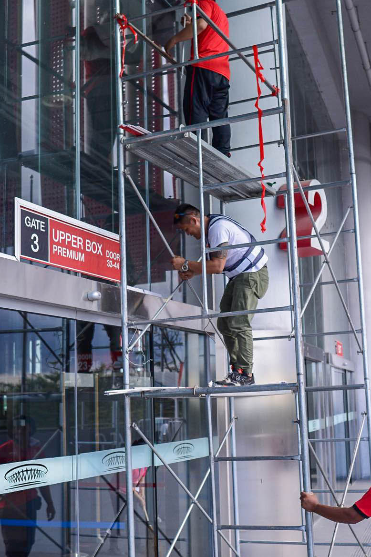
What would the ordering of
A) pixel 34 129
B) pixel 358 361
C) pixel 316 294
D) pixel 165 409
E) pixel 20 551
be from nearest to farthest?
pixel 20 551 < pixel 34 129 < pixel 165 409 < pixel 316 294 < pixel 358 361

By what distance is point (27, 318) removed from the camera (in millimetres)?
5088

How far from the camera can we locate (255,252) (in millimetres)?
6268

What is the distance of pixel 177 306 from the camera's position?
7.25 metres

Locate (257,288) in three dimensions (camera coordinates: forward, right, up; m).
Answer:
(6.24, 0.60, -0.08)

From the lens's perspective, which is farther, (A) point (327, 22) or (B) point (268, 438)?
(A) point (327, 22)

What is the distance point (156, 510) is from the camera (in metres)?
6.46

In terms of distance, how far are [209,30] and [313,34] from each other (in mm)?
8137

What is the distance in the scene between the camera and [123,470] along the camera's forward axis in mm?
6004

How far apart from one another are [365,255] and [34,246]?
1482cm

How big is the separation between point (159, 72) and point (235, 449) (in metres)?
3.79

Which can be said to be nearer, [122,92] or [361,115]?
[122,92]

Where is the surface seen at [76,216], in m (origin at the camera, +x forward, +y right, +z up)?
(6.01, -0.86, 0.49)

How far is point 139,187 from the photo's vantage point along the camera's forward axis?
742 centimetres

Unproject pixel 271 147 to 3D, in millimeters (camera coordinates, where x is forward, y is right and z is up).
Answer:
(8769, 995, 1513)

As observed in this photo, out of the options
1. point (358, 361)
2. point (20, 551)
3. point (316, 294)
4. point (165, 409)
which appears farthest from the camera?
point (358, 361)

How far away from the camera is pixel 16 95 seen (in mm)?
5411

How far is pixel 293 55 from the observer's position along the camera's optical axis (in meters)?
13.4

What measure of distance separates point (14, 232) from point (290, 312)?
453 centimetres

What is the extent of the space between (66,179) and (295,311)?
2.12 metres

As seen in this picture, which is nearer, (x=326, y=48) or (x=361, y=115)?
(x=326, y=48)

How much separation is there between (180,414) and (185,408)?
0.16m

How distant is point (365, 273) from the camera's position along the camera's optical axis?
62.0 ft
